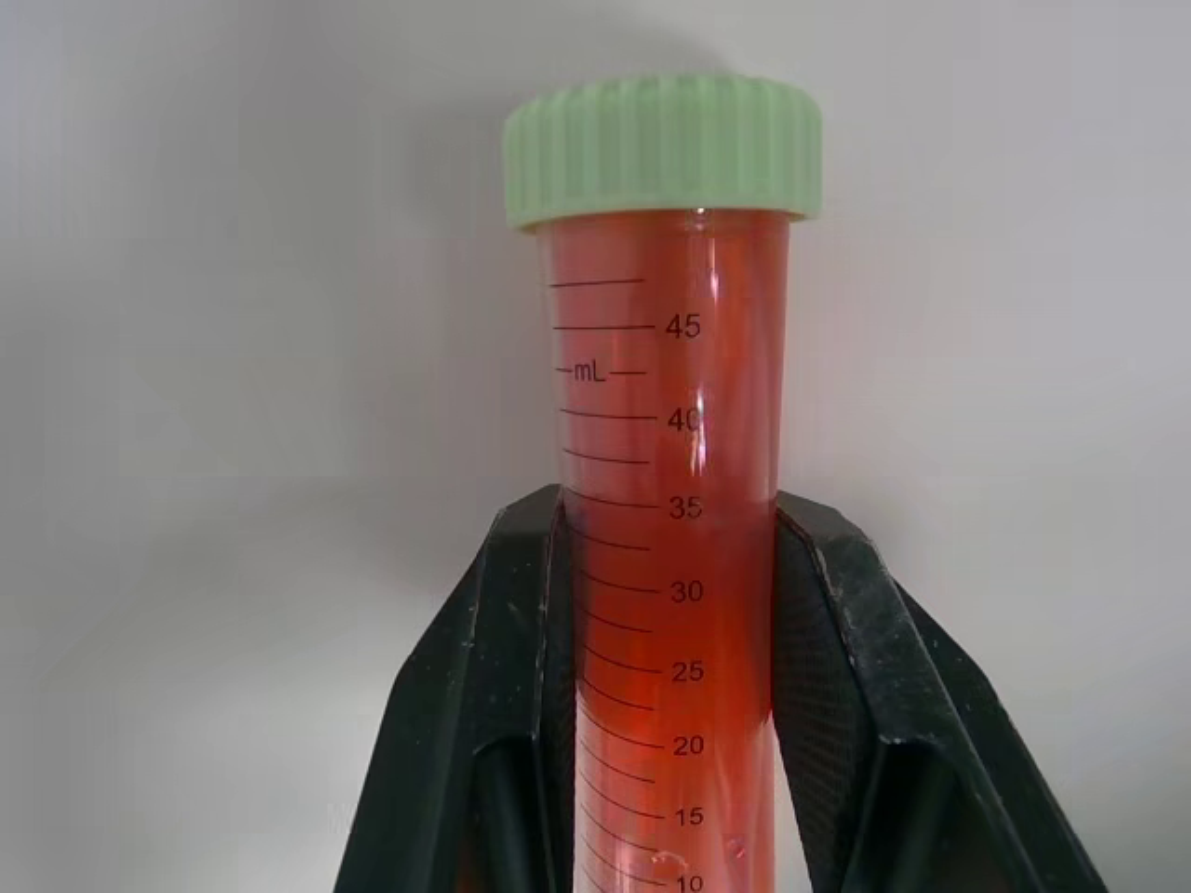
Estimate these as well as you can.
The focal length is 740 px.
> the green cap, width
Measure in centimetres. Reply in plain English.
1.2cm
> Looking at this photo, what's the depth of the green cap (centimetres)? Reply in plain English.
About 6.9cm.
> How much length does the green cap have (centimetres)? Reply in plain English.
My estimate is 3.2cm.
